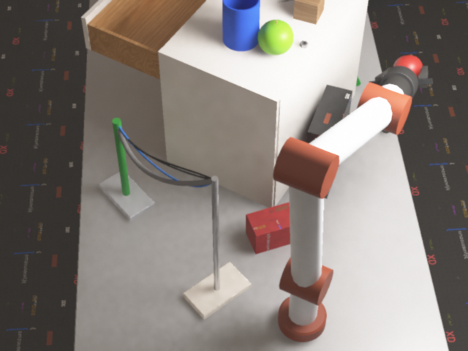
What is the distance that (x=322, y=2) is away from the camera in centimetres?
204.9

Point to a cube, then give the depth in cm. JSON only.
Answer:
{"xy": [308, 10], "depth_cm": 203.1}

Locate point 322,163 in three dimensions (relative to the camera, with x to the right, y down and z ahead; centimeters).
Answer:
(13.9, -1.9, 147.8)

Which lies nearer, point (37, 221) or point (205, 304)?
point (205, 304)

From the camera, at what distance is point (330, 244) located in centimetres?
211.4

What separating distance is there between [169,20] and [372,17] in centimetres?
156.9

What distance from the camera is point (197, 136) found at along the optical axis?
2134 mm

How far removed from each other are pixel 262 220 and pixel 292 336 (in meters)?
0.272

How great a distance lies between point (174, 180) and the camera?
1.899 metres

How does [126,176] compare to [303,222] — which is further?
[126,176]

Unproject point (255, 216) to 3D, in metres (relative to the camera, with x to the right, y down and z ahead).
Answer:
(0.047, 0.089, 2.078)

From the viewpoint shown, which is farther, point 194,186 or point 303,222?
point 194,186

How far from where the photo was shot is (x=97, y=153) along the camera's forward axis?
2.285 metres

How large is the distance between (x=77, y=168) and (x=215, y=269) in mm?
1291

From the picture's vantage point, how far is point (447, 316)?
2.777 meters

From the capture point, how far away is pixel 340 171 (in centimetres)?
225.0

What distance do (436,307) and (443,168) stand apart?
47.17 inches

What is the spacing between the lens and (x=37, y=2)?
12.049ft
